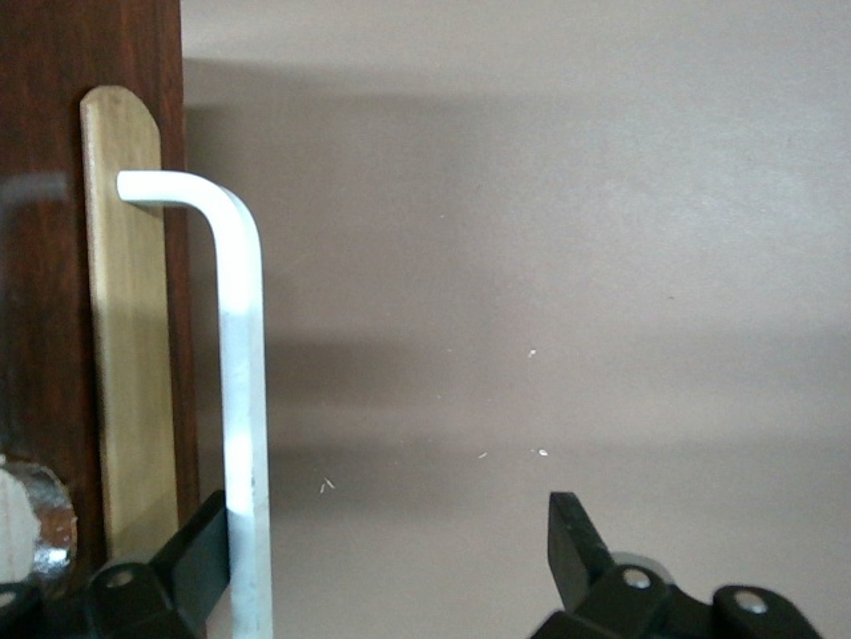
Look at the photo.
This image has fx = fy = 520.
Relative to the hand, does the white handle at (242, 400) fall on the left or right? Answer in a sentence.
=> Relative to the end effector, the white handle at (242, 400) falls on the left.
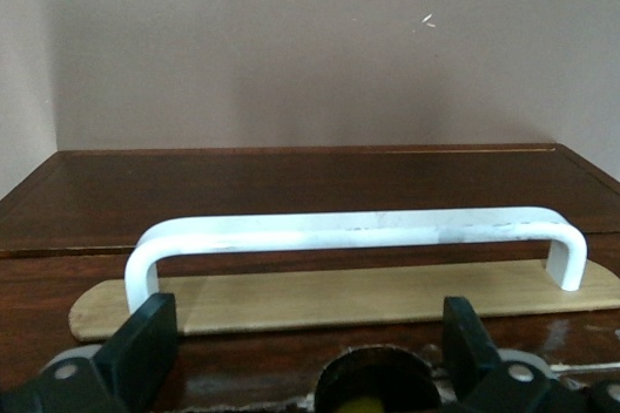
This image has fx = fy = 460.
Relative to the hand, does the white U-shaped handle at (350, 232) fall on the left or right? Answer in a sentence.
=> Relative to the end effector, the white U-shaped handle at (350, 232) falls on the right.
